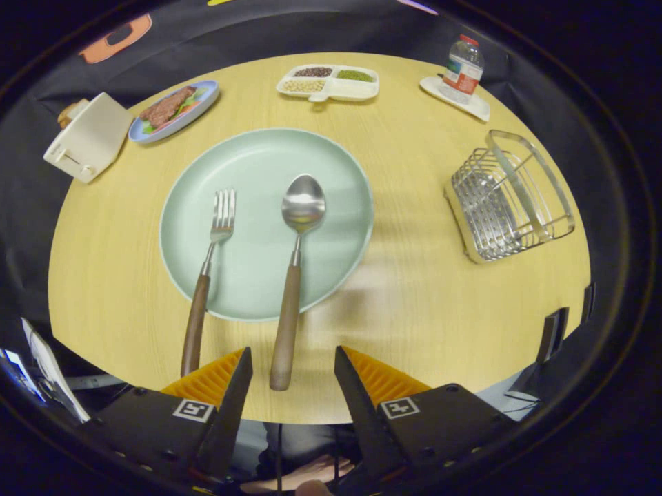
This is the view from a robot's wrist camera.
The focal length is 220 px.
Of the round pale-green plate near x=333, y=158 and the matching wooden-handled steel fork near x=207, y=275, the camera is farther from the round pale-green plate.
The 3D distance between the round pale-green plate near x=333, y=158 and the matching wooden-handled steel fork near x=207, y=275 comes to 16.3 cm.
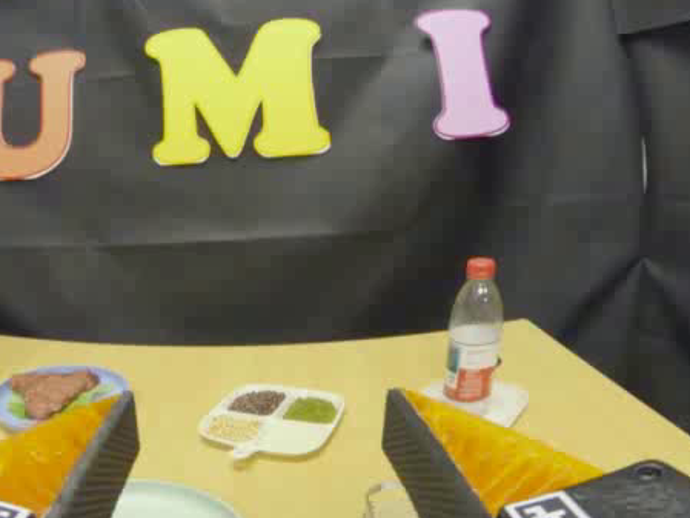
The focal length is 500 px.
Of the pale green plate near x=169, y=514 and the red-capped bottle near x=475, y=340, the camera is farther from the red-capped bottle.
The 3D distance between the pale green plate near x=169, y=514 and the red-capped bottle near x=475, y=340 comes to 38.0 cm.
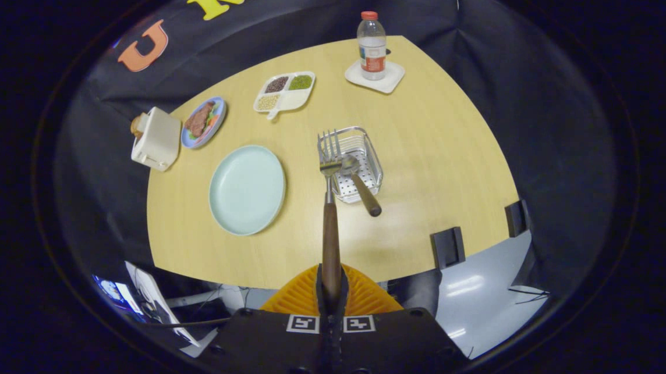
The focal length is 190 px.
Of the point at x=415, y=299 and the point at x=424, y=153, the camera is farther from the point at x=415, y=299.
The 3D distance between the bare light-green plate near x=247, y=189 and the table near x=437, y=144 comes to 40.1 cm.
